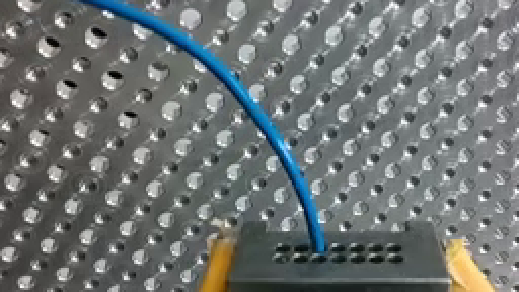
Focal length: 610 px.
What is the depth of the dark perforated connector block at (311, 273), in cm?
11.3
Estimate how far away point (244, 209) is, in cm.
32.0
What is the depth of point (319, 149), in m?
0.31
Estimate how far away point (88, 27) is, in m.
0.26
